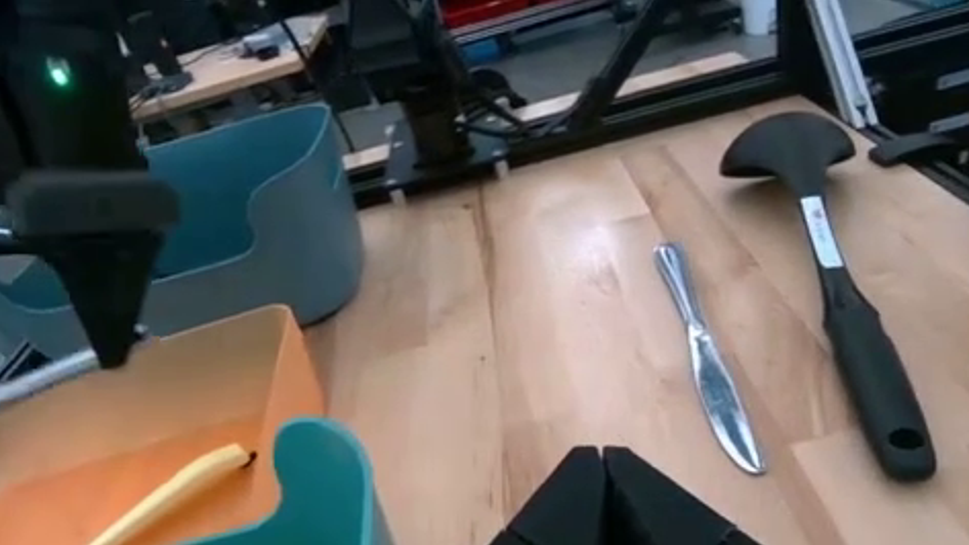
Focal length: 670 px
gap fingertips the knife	27.4 cm
